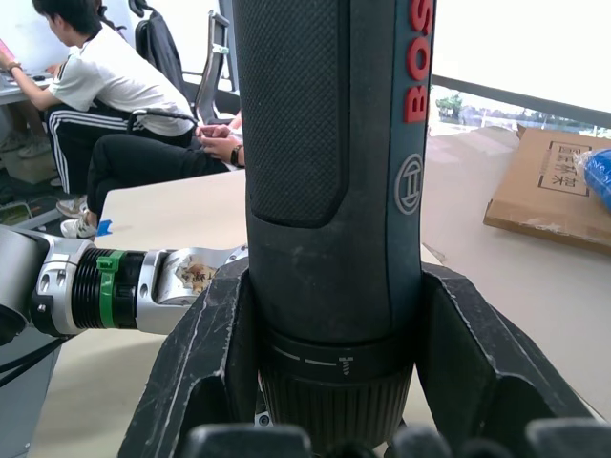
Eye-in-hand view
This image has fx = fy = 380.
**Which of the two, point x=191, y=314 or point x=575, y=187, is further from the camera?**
Point x=575, y=187

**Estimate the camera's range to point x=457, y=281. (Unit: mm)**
75 mm

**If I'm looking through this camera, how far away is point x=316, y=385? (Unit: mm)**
78 mm

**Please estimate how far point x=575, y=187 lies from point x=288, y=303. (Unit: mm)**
602 mm

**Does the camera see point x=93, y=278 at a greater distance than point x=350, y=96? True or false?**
True

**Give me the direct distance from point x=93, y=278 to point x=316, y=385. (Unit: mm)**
229 mm

